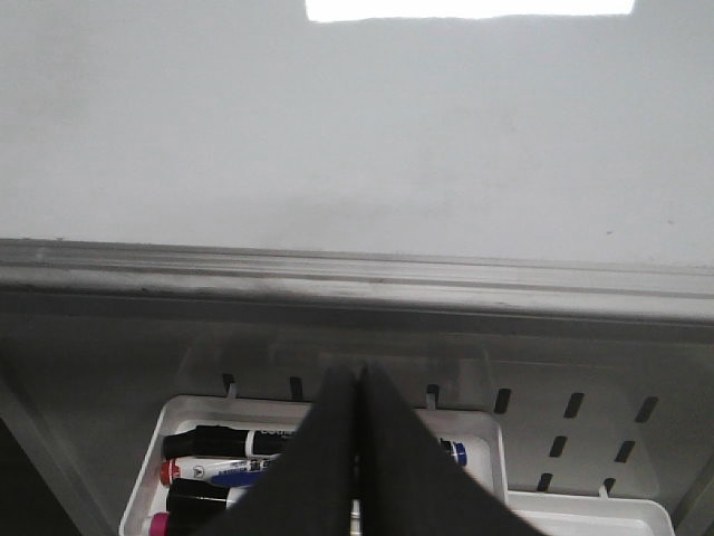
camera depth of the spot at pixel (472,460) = 313 millimeters
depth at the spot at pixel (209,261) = 207 millimeters
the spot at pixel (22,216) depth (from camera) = 216 millimeters
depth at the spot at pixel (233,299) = 206 millimeters
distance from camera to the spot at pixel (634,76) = 199 millimeters
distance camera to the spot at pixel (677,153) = 196 millimeters
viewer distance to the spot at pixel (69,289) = 210 millimeters
